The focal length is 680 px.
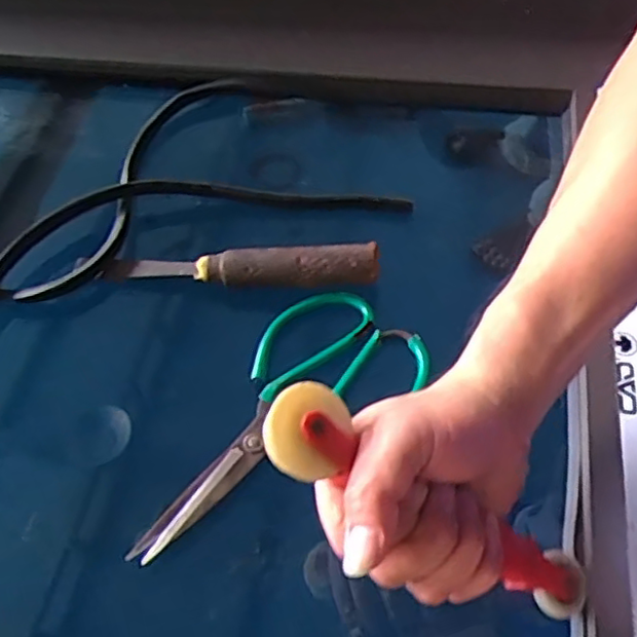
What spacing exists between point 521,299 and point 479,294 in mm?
1589

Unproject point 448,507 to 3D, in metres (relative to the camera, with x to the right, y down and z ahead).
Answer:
(0.060, 0.088, 0.315)

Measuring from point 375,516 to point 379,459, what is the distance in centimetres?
2.4

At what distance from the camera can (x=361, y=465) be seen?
29.7 centimetres

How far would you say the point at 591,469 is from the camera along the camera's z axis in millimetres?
405

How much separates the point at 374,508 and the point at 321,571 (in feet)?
0.772

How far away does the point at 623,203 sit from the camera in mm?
332

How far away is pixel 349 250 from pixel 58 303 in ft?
0.747

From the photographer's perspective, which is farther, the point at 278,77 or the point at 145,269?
the point at 278,77

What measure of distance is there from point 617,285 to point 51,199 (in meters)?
0.489

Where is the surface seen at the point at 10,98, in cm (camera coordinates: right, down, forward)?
(-29.8, -21.4, 65.6)

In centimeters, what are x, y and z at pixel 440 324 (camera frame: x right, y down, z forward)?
(34.4, 1.6, 191.4)

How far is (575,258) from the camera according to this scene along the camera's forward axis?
33.9 centimetres

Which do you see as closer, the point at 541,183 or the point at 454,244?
the point at 541,183

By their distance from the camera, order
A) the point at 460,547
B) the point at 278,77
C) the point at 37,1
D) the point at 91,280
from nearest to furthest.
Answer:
the point at 460,547 < the point at 91,280 < the point at 278,77 < the point at 37,1

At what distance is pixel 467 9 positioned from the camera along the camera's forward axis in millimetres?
654

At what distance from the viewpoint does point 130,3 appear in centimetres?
70.5

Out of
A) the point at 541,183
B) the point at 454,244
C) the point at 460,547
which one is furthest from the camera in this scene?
the point at 454,244

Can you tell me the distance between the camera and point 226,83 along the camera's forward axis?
626mm

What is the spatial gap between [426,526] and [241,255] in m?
0.251

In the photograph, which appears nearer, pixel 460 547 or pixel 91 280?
pixel 460 547

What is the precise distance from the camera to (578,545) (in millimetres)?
382

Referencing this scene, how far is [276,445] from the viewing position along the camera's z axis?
0.297m
